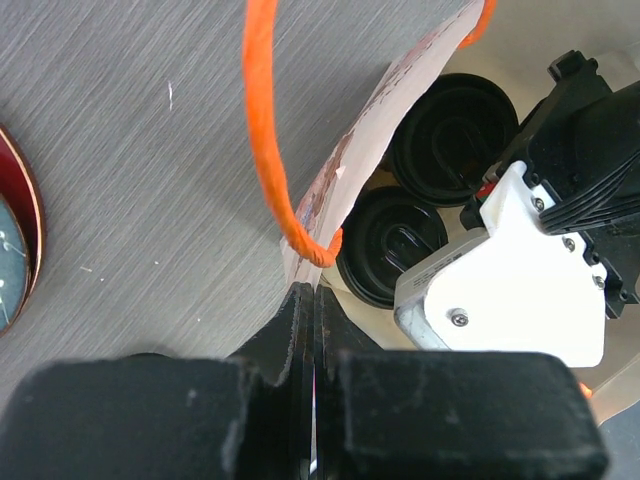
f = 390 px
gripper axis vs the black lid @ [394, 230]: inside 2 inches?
no
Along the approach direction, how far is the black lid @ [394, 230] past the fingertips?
0.097 metres
